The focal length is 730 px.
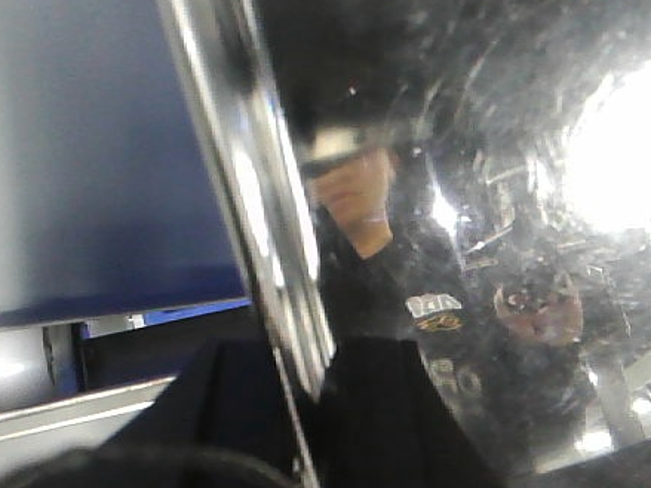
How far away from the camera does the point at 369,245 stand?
0.485ft

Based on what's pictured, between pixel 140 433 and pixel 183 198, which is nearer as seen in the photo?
pixel 140 433

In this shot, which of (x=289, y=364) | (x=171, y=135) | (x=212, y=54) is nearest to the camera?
(x=289, y=364)

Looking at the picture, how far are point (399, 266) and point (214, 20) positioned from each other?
0.061 m

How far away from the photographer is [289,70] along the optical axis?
0.143 m

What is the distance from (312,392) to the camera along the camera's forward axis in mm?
103

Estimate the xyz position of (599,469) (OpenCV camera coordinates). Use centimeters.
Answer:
(6.2, 5.1, 17.0)

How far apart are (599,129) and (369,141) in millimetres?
51

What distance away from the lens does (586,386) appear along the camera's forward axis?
0.167m

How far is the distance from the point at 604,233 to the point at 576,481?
0.184 feet

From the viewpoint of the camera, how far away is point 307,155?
5.63 inches

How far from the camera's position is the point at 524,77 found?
15.4 centimetres

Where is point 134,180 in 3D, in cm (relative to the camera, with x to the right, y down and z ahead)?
(-6.7, -2.2, 25.5)

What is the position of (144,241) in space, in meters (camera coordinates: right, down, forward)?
(-0.064, -0.001, 0.256)

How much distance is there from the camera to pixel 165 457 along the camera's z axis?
0.077 m

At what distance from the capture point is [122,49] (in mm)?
255

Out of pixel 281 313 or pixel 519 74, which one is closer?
pixel 281 313

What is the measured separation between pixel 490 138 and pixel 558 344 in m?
0.049

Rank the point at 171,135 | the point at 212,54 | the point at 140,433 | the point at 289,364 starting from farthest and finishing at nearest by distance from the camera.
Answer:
the point at 171,135, the point at 212,54, the point at 289,364, the point at 140,433

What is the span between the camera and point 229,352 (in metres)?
0.106

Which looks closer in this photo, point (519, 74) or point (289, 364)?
point (289, 364)

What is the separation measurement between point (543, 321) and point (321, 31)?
78 millimetres

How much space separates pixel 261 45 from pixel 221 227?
125 mm
